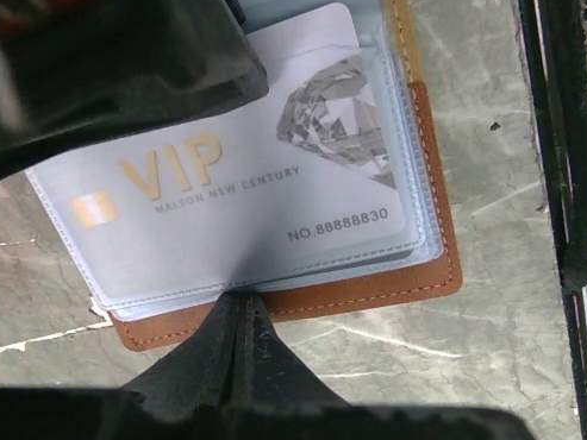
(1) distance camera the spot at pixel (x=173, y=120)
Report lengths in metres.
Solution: 0.092 m
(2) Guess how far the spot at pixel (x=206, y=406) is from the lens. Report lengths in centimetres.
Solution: 7.0 cm
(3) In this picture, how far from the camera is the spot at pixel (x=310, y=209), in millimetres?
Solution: 126 mm
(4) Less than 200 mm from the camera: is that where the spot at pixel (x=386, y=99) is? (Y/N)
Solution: Y
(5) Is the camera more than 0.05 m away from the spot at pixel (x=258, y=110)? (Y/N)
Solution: Y
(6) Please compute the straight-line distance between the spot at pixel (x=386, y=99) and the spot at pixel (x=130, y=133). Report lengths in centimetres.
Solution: 5.5 cm
